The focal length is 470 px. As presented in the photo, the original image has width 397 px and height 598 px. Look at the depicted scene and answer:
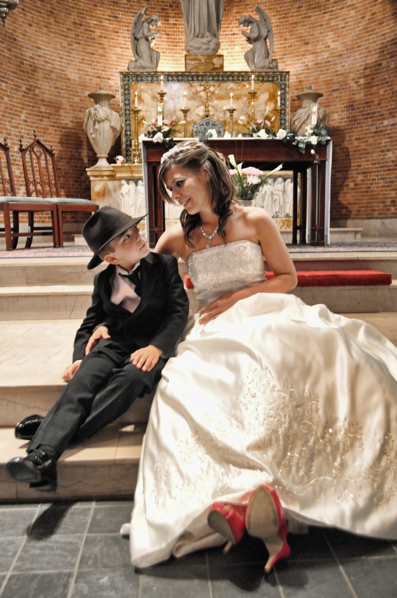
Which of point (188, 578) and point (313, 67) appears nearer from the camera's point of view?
point (188, 578)

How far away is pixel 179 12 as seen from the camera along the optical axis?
947 centimetres

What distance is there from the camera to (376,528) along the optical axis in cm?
151

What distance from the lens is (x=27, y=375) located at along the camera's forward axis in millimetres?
2373

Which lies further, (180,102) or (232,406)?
(180,102)

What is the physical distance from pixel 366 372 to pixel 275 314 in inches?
18.8

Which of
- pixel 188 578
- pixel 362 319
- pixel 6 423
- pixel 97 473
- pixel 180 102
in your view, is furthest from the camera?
pixel 180 102

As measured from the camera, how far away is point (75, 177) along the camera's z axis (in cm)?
896

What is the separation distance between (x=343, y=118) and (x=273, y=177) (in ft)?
7.63

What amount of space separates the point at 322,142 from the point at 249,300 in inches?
152

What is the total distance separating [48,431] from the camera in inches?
71.4

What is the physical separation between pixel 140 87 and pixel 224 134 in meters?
1.98

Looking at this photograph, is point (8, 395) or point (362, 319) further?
point (362, 319)

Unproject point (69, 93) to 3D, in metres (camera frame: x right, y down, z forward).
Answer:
(-2.38, -3.78, 8.62)

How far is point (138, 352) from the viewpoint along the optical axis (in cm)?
203

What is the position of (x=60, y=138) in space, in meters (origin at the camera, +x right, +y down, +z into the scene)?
(-2.55, -2.96, 8.67)

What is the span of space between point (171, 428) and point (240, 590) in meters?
0.54

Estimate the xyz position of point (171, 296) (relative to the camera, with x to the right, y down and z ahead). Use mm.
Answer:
(-128, -11, 2189)

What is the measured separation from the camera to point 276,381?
1.63 metres

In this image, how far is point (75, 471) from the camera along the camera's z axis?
1.91 m

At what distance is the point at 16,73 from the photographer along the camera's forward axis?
7.79m

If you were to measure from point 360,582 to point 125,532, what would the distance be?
776 millimetres

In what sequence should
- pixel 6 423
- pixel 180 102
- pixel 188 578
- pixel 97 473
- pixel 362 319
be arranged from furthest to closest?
1. pixel 180 102
2. pixel 362 319
3. pixel 6 423
4. pixel 97 473
5. pixel 188 578
